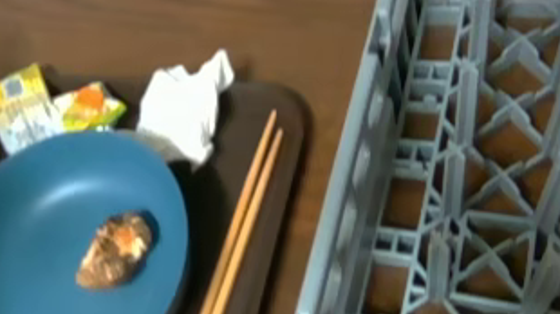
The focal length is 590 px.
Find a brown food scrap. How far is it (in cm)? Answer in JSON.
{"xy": [121, 244], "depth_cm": 42.4}
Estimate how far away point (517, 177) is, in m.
0.370
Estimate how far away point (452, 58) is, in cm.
41.1
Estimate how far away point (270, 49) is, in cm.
48.6
